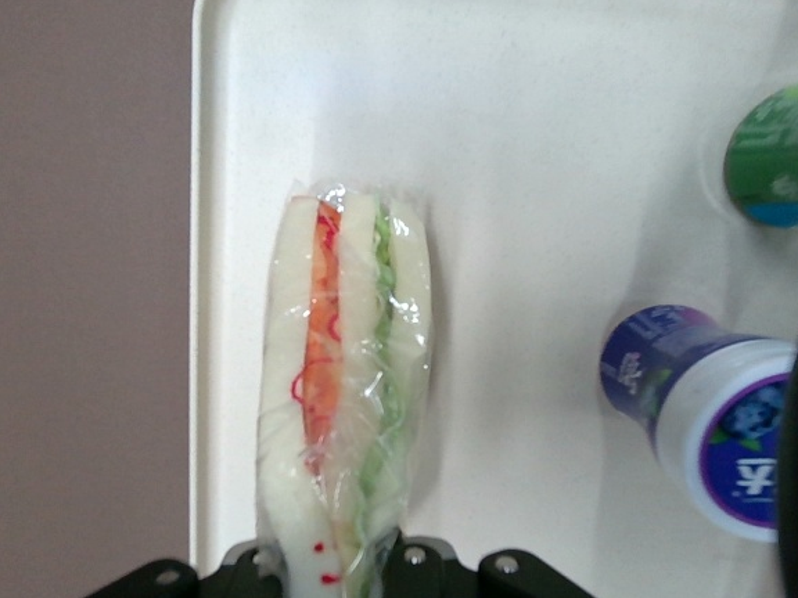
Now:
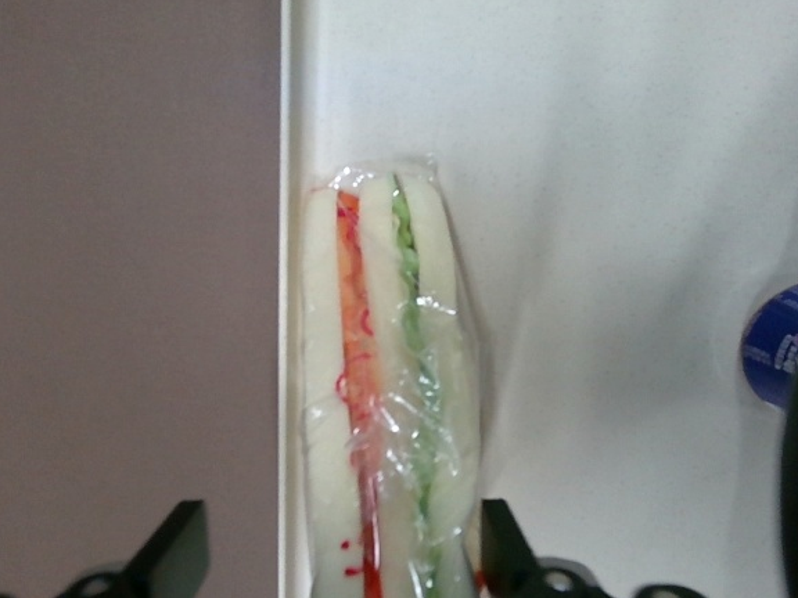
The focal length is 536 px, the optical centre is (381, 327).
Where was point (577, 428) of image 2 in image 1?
[463, 435]
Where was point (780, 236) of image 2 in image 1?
[627, 268]
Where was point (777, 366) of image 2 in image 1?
[620, 379]
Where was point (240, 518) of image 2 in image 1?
[155, 524]
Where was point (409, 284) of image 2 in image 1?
moved
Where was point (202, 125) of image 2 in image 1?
[121, 154]
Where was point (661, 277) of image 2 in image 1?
[531, 301]
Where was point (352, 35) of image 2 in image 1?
[258, 80]
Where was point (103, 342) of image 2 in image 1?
[21, 355]
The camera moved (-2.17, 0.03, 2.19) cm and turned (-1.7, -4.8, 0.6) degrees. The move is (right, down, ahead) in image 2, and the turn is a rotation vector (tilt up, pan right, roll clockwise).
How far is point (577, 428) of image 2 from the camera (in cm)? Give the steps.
Match in image 1: (463, 435)
Lens distortion: small
Corrected for the turn = (463, 435) rotated by (1.7, 4.8, -0.6) degrees = (510, 419)
Shift in x = 510 - 577 = -67 px
Pixels from centre = 510 - 381 = 129 px
Depth = (focal length * move right - pixels from centre * move ahead) / shift = (536 * (-2.17) - 129 * 2.19) / (-67) = (-1163.12 - 282.51) / (-67) = -1445.63 / (-67) = 21.6 cm
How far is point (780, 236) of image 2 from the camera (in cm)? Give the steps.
Match in image 1: (627, 268)
Lens distortion: small
Corrected for the turn = (627, 268) rotated by (1.7, 4.8, -0.6) degrees = (684, 246)
Shift in x = 684 - 780 = -96 px
Pixels from centre = 684 - 381 = 303 px
Depth = (focal length * move right - pixels from centre * move ahead) / shift = (536 * (-2.17) - 303 * 2.19) / (-96) = (-1163.12 - 663.57) / (-96) = -1826.69 / (-96) = 19.0 cm
